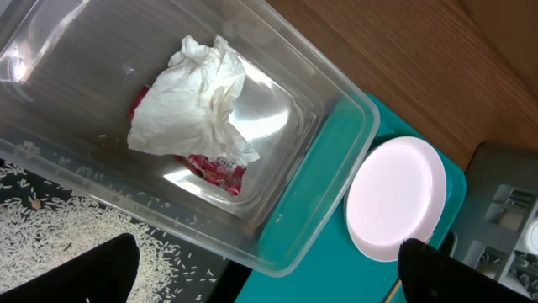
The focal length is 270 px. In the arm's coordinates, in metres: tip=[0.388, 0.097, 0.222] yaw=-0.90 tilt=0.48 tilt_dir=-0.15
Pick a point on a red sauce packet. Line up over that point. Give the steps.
Red sauce packet: pixel (219, 172)
Spot straight below the gripper: (202, 162)
Error right in the image ≈ 0.017 m
Error up in the image ≈ -0.012 m
Image right, in the arm's axes = (cos(yaw), sin(yaw)) = (cos(-0.90), sin(-0.90)) = (0.622, -0.783)
Image up, in the arm's axes = (-sin(yaw), cos(yaw)) = (0.783, 0.622)
Move = error right × image right + error up × image up = 0.017 × (0.622, -0.783) + (-0.012) × (0.783, 0.622) = (0.001, -0.021) m
Target = tip + move = (0.388, 0.097) + (0.001, -0.021) = (0.389, 0.076) m
Distance to move = √(0.001² + (-0.021)²) = 0.021 m
Already lined up (within 0.02 m)? 0.021 ≥ 0.02, so no
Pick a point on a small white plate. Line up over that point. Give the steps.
Small white plate: pixel (397, 194)
Spot straight below the gripper: (202, 162)
Error right in the image ≈ 0.294 m
Error up in the image ≈ -0.072 m
Image right, in the arm's axes = (cos(yaw), sin(yaw)) = (cos(-0.90), sin(-0.90)) = (0.622, -0.783)
Image up, in the arm's axes = (-sin(yaw), cos(yaw)) = (0.783, 0.622)
Move = error right × image right + error up × image up = 0.294 × (0.622, -0.783) + (-0.072) × (0.783, 0.622) = (0.126, -0.275) m
Target = tip + move = (0.388, 0.097) + (0.126, -0.275) = (0.514, -0.178) m
Distance to move = √(0.126² + (-0.275)²) = 0.302 m
Already lined up (within 0.02 m)? 0.302 ≥ 0.02, so no
